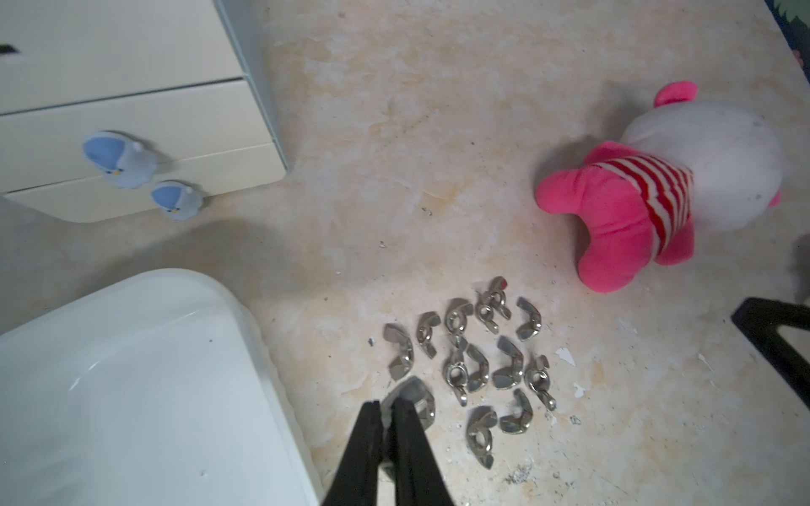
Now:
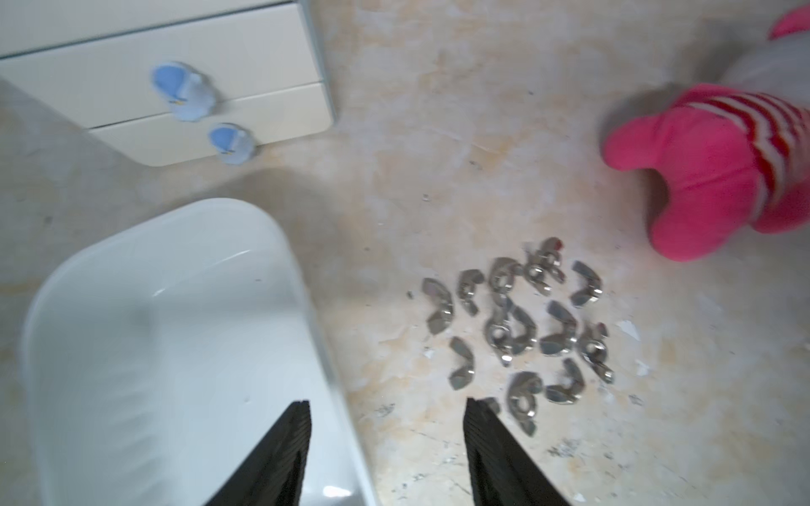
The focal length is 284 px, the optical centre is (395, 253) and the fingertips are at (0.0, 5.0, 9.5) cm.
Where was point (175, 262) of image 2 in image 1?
[113, 333]
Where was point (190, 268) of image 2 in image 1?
[130, 335]
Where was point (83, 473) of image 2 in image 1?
out of view
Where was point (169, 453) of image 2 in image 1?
out of view
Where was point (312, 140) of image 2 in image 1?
[266, 190]
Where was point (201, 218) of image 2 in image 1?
[139, 291]
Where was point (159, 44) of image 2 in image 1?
[94, 116]
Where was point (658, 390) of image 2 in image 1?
[592, 408]
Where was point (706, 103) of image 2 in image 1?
[611, 163]
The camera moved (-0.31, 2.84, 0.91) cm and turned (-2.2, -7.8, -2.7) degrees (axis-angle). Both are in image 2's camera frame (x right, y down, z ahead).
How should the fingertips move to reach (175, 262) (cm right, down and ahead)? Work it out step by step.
In image 1: (113, 333)
Lens distortion: small, but non-square pixels can throw off triangulation
Depth by eye ≈ 21.5 cm
Right of the camera = (x - centre x) × depth / focal length = (175 - 395) × 21.5 / 284 = -16.7 cm
Down from the camera = (y - centre y) × depth / focal length = (262 - 253) × 21.5 / 284 = 0.7 cm
Offset = (right, down, depth) - fingertips = (-16.7, 0.7, 21.5) - (0.0, 5.0, 9.5) = (-16.7, -4.3, 12.0) cm
Between the fingers? no
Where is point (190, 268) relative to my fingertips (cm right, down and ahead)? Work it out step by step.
In image 1: (130, 335)
Lens distortion: small, but non-square pixels can throw off triangulation
Depth by eye ≈ 22.7 cm
Right of the camera = (x - centre x) × depth / focal length = (190 - 395) × 22.7 / 284 = -16.4 cm
Down from the camera = (y - centre y) × depth / focal length = (268 - 253) × 22.7 / 284 = 1.2 cm
Offset = (right, down, depth) - fingertips = (-16.4, 1.2, 22.7) - (0.0, 5.0, 9.5) = (-16.4, -3.8, 13.2) cm
Between the fingers? no
